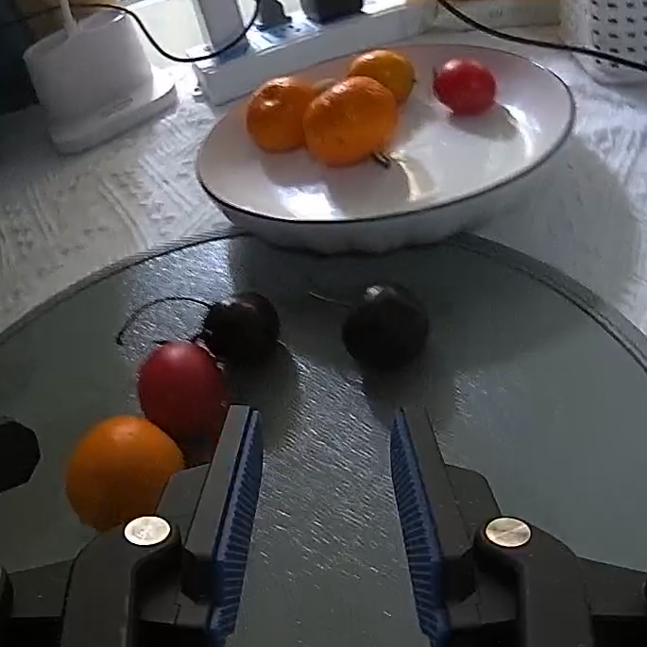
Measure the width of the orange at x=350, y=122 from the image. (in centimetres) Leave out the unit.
4.5
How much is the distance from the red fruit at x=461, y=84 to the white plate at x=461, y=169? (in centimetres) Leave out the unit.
5.7
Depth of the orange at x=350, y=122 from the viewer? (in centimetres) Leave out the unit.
25.0
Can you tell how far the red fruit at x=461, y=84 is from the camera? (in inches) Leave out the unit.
11.0
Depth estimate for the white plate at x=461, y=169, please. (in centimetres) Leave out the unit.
25.3
